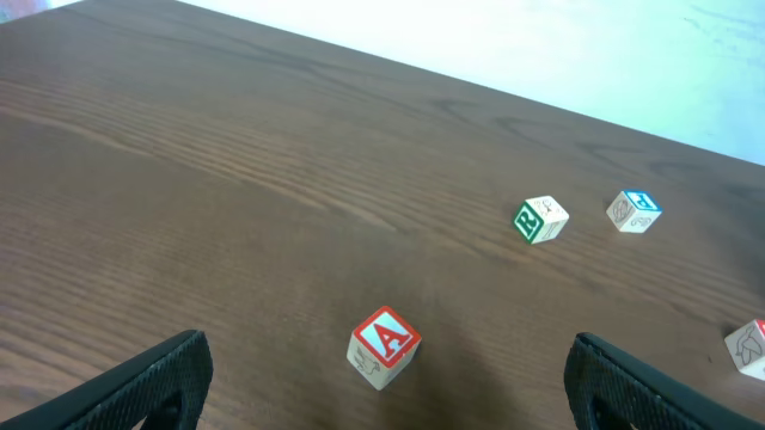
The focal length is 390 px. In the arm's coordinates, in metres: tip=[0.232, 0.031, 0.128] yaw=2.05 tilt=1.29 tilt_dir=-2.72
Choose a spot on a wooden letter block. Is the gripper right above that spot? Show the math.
Wooden letter block: at (634, 210)
Spot straight below the gripper: below the picture
Gap right in the picture ≈ 0.259 m
Gap up in the picture ≈ 0.226 m
Picture right, in the arm's axes = (cos(yaw), sin(yaw)) = (cos(2.05), sin(2.05)) = (-0.461, 0.887)
Picture up, in the arm's axes = (-sin(yaw), cos(yaw)) = (-0.887, -0.461)
Move = gap right × picture right + gap up × picture up = 0.259 × (-0.461, 0.887) + 0.226 × (-0.887, -0.461) = (-0.320, 0.126) m
Target = tip + move = (0.232, 0.031) + (-0.320, 0.126) = (-0.088, 0.157) m
Distance to move = √((-0.320)² + 0.126²) = 0.344 m
Lined up (within 0.02 m)? 0.344 ≥ 0.02, so no
